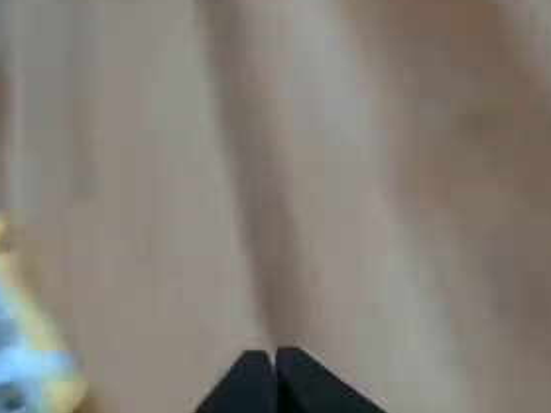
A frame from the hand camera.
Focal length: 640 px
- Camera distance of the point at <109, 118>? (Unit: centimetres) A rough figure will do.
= 23
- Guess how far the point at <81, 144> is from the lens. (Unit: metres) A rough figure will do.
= 0.23
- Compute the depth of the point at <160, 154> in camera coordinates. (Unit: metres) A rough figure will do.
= 0.21
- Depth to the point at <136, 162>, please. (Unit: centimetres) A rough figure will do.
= 21
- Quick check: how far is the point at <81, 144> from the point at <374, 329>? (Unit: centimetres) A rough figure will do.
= 13
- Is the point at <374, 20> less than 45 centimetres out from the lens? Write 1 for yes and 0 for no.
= 1
